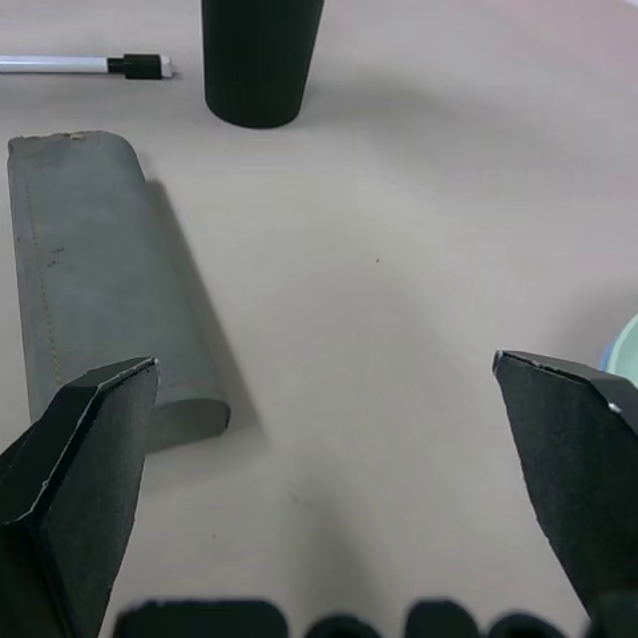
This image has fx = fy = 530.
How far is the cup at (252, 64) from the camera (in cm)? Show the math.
Real span ≈ 5.8 cm
Endpoints: (204, 64), (310, 64)
Span in pixels = 310 - 204 = 106 px
Distance = focal length * real span / span in pixels = 530 * 5.8 / 106 = 29.0 cm
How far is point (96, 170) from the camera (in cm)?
21.9
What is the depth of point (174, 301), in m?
0.179
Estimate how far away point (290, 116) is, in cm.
30.7
